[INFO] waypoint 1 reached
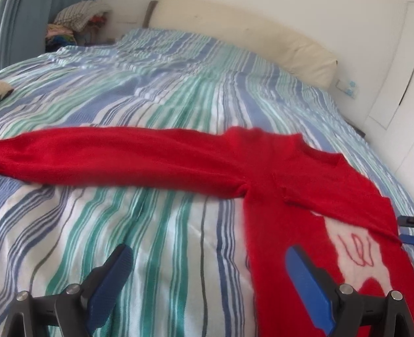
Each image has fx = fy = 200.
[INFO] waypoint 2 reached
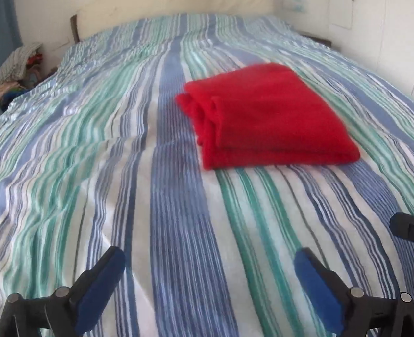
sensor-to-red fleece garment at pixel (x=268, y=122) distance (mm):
205
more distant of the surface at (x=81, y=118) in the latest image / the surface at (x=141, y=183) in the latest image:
surface at (x=81, y=118) in the latest image
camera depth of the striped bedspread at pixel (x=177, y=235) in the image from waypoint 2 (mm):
154
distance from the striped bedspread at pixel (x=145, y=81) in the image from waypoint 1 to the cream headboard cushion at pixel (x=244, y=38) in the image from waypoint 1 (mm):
1231
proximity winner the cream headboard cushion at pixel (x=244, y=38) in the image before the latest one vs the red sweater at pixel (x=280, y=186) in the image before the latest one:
red sweater
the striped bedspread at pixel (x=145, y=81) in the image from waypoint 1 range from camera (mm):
475
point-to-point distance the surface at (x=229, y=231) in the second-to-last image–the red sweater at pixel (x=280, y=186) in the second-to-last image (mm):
107
